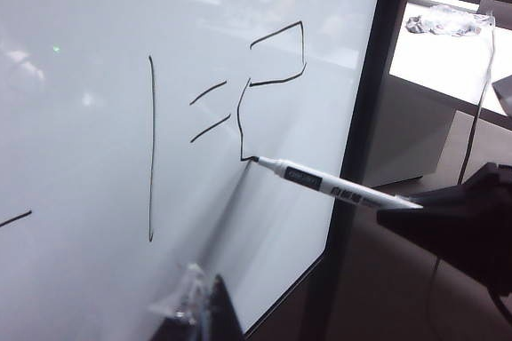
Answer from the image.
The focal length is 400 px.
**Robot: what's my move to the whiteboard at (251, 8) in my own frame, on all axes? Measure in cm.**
Right: 1.1 centimetres; up: 2.2 centimetres; forward: 19.9 centimetres.

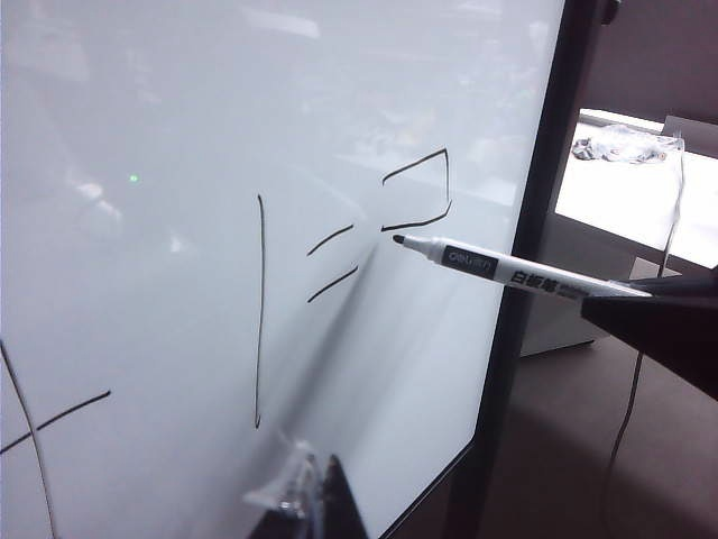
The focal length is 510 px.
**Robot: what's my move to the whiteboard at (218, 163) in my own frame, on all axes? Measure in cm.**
Left: 4.9 centimetres; up: 2.1 centimetres; forward: 12.3 centimetres.

